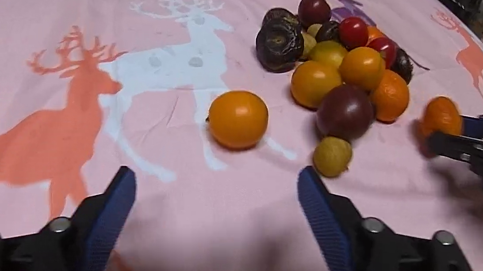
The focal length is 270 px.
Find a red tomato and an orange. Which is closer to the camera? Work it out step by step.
Red tomato: pixel (353, 29), depth ~ 21.5 cm
Orange: pixel (237, 119), depth ~ 16.5 cm
Comparison: 16.5 < 21.5
Closer: orange
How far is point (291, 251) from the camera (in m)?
0.14
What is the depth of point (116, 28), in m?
0.26
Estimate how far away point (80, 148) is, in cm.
16.9
